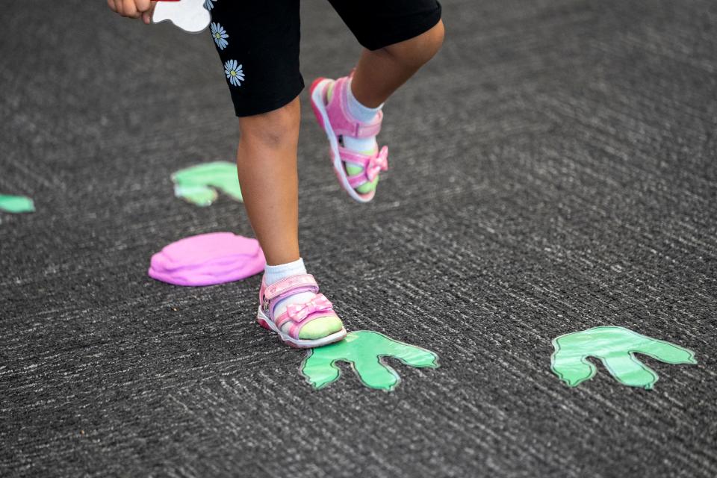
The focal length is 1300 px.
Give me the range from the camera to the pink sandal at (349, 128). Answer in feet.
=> About 5.5 ft.
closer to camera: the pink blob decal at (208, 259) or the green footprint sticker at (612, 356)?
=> The green footprint sticker.
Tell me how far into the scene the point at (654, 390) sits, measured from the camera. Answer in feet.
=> About 4.7 ft.
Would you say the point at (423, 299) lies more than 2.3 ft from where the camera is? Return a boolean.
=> True
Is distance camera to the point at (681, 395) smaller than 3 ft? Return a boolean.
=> False
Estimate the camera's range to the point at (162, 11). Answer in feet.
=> About 4.7 ft.
